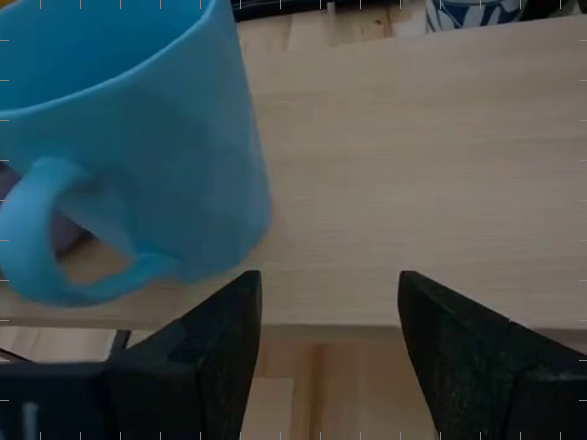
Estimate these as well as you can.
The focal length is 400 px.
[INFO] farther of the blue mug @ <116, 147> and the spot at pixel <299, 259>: The spot at pixel <299, 259>
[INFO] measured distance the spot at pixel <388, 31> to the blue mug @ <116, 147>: 51.4 centimetres
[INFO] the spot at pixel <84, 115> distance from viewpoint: 9.5 centimetres
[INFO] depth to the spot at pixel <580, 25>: 23.1 centimetres
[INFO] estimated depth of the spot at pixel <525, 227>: 15.8 centimetres
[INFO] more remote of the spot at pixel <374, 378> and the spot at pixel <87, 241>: The spot at pixel <374, 378>
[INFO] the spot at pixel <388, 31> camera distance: 52.7 centimetres
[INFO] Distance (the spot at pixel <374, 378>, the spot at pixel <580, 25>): 25.6 centimetres
